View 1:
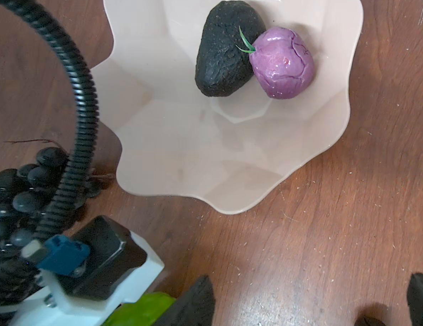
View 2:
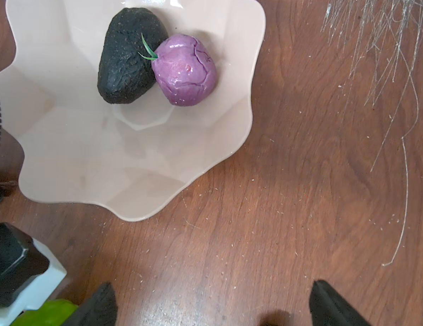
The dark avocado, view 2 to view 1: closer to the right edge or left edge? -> right edge
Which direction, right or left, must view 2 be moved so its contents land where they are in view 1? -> right
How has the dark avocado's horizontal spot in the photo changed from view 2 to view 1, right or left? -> right
